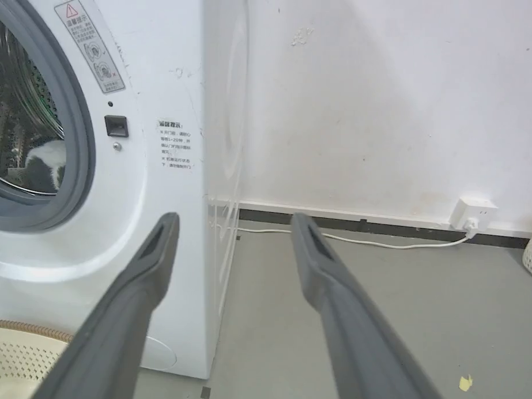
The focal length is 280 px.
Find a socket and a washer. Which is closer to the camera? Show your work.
Socket: pixel (473, 208), depth ≈ 78.5 cm
Washer: pixel (19, 191), depth ≈ 47.5 cm
Comparison: 47.5 < 78.5
Answer: washer
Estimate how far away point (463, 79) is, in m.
0.646
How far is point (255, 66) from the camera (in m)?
0.712
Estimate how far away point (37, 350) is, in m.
0.472
